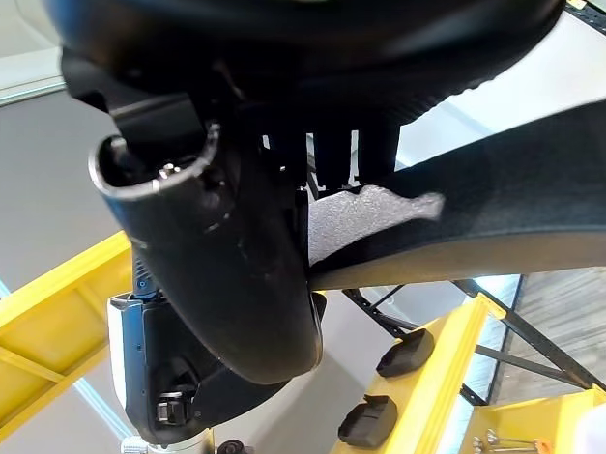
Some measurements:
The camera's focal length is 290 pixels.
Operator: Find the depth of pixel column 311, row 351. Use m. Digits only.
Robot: 0.09
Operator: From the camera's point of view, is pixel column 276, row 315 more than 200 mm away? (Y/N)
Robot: N
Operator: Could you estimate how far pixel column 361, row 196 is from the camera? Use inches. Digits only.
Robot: 4
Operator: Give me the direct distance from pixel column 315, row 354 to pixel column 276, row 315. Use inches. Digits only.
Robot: 1
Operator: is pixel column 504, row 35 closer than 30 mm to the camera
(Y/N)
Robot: N
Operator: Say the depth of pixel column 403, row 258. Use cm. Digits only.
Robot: 8
